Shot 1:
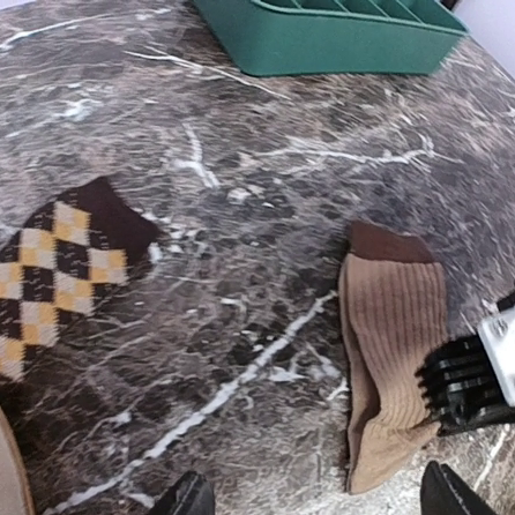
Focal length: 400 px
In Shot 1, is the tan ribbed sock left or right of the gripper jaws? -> Right.
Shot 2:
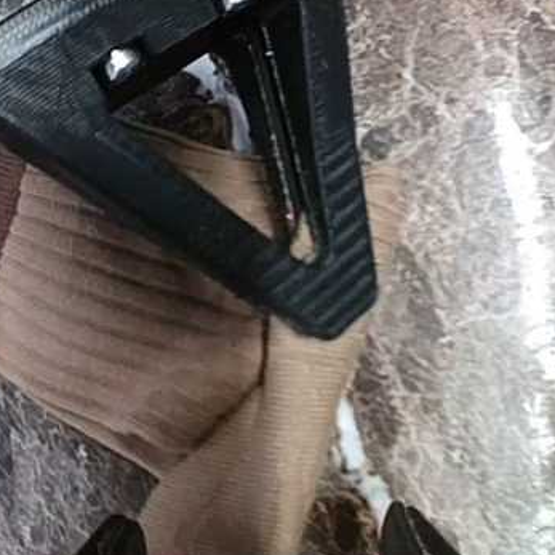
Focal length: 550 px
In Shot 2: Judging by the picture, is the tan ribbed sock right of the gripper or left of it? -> Left.
